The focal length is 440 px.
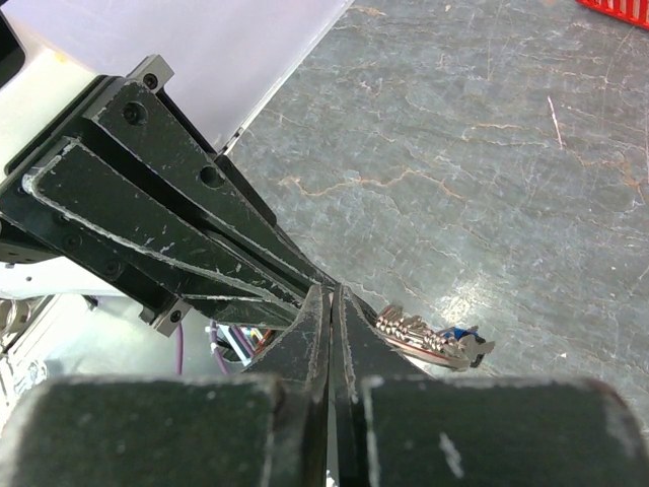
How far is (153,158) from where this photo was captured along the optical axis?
15.0cm

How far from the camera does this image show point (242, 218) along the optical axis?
0.525ft

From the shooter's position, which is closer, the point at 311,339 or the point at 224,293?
the point at 311,339

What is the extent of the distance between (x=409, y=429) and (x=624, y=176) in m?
0.501

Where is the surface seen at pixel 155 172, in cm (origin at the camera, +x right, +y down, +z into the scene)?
(-5.7, -2.4, 15.1)

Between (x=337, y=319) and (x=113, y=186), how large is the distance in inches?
3.45

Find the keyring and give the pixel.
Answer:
(423,339)

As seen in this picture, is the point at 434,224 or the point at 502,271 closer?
the point at 502,271

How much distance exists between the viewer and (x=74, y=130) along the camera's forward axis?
14.6 centimetres

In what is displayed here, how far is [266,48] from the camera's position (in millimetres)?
701

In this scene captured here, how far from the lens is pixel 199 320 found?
0.632 metres

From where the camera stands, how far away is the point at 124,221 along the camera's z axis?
0.479 ft

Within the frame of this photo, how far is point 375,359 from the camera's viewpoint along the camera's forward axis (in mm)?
85

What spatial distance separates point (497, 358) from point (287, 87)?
1.618 feet

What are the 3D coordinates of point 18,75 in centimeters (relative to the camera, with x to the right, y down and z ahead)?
(-10.0, -5.5, 14.5)

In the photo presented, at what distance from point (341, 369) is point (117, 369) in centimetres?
70.2

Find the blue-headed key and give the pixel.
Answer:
[462, 333]

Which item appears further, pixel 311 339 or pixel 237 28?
pixel 237 28

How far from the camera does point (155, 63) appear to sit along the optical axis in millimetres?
166
